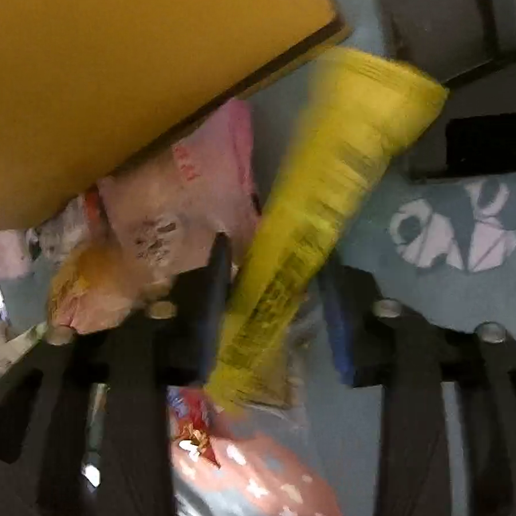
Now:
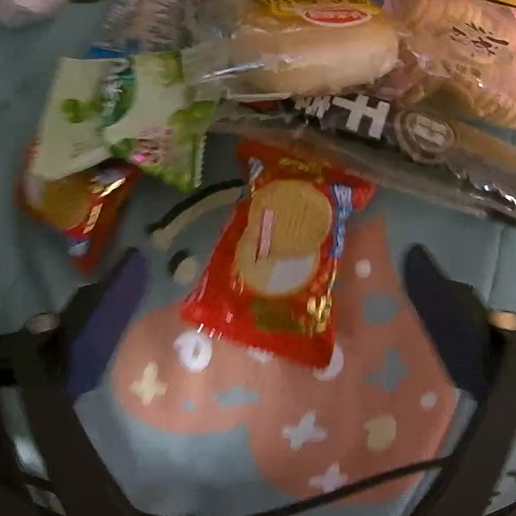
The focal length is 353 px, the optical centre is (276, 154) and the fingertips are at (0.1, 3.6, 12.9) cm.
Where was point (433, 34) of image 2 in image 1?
[131, 258]
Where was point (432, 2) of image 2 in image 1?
[123, 206]
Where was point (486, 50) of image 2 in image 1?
[161, 251]
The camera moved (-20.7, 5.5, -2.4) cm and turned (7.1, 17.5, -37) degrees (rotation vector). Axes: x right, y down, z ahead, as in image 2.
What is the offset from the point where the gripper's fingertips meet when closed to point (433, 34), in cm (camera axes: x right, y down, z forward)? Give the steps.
Same point in image 1: (131, 258)
Lens distortion: too large to triangulate
Estimated depth ~ 14.7 cm
Right of the camera ~ 7.3 cm
Down from the camera ~ -5.6 cm
Offset = (right, down, depth) - fingertips = (7.3, -5.6, 14.7) - (0.1, 3.6, 12.9) = (7.2, -9.2, 1.8) cm
If I closed now, would that point be between the fingertips? no
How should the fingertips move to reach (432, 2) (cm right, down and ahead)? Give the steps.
Same point in image 1: (123, 206)
Lens distortion: too large to triangulate
Estimated depth ~ 15.6 cm
Right of the camera ~ 8.0 cm
Down from the camera ~ -7.8 cm
Offset = (right, down, depth) - fingertips = (8.0, -7.8, 15.6) - (0.1, 3.6, 12.9) = (7.9, -11.4, 2.7) cm
If I closed now, would that point be between the fingertips? no
